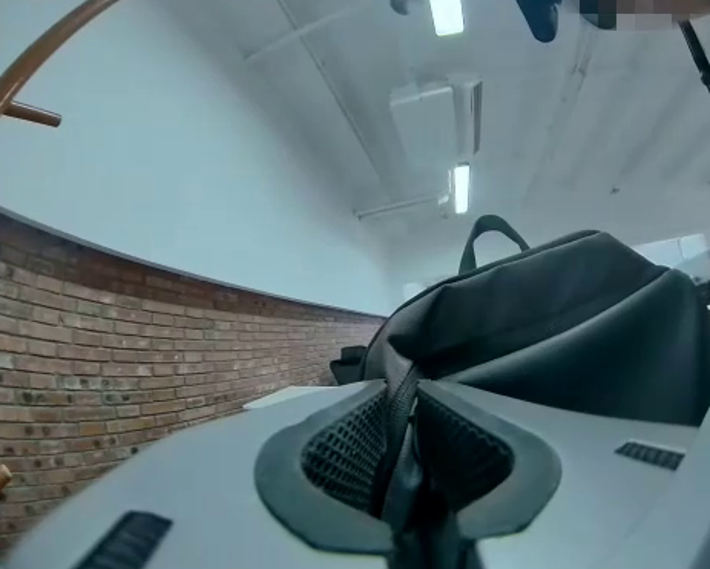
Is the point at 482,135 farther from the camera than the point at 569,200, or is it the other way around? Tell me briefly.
The point at 569,200, it's more distant.
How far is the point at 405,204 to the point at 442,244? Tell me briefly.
Around 1.70 m.
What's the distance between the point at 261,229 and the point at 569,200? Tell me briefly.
Roughly 5.04 m.
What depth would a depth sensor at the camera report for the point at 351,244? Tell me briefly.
Roughly 2.98 m from the viewpoint.
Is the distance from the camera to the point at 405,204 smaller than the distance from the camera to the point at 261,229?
No
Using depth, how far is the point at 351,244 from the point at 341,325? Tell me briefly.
Approximately 1.04 m.
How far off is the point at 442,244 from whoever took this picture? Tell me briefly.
It's 4.26 m away.
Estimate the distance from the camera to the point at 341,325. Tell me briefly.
The point at 341,325 sits about 2.72 m away.
